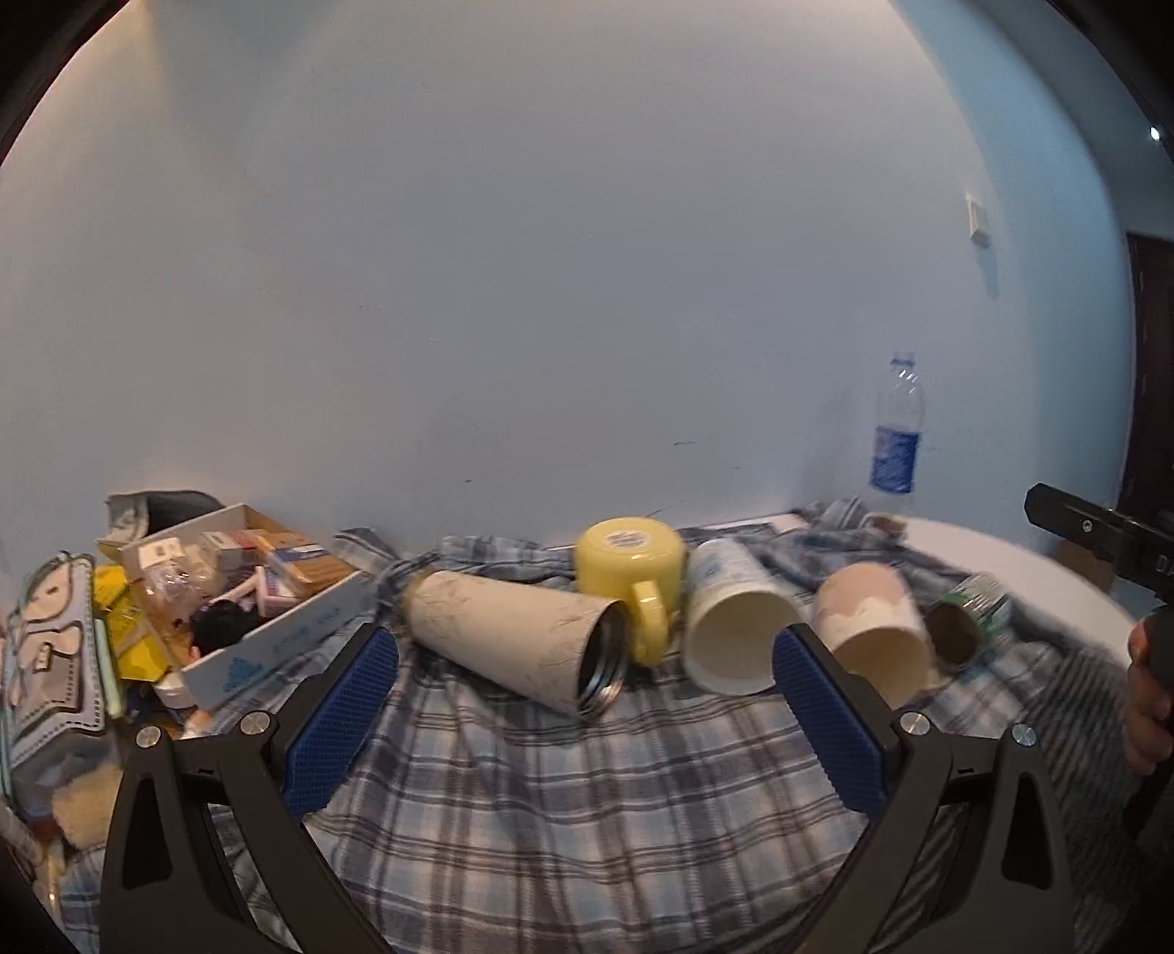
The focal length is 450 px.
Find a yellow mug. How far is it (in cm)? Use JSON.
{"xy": [625, 558], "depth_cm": 31.9}
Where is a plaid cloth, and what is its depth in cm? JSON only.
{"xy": [687, 820], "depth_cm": 19.7}
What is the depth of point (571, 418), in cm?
49.4
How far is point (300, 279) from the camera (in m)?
0.37
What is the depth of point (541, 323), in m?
0.45
